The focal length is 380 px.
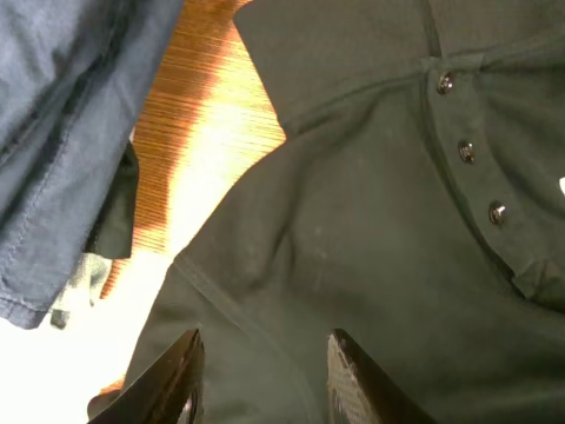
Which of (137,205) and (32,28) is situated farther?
(137,205)

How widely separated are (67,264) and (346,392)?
153 millimetres

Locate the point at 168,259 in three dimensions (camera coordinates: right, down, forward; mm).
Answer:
(-66, 28, 219)

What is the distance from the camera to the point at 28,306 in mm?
172

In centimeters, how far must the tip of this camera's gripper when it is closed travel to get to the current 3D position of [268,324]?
12.1

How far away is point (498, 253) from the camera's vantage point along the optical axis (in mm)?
208

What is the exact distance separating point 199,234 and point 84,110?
0.277 feet

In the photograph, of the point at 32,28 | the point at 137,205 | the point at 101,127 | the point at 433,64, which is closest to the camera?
the point at 32,28

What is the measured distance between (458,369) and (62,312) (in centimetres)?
22.4

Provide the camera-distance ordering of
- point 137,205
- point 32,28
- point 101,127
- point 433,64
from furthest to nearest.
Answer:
point 137,205
point 433,64
point 101,127
point 32,28

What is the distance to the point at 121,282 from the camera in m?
0.220

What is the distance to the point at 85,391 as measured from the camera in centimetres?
22.5

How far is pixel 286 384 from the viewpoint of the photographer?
0.217 meters

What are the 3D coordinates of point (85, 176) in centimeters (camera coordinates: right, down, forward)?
(-8.8, -1.6, 16.6)

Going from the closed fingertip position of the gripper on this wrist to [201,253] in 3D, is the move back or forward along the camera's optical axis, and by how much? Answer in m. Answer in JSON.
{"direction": "forward", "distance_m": 0.113}

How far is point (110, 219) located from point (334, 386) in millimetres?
140

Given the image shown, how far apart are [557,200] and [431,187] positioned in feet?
0.216

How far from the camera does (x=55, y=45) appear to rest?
13.8 centimetres

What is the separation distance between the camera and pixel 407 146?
210 mm

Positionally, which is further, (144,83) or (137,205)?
(137,205)

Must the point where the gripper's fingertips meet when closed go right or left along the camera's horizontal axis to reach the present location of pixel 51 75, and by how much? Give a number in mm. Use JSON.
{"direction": "left", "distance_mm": 83}

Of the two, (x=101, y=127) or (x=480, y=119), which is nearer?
(x=101, y=127)

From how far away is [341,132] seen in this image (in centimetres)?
20.7

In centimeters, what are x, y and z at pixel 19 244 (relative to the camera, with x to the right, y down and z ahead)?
(-11.9, 1.5, 16.7)

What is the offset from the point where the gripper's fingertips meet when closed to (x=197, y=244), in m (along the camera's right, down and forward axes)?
(-0.043, -0.016, 0.113)

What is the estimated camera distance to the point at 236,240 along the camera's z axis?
207 millimetres

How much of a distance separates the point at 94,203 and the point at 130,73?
60 mm
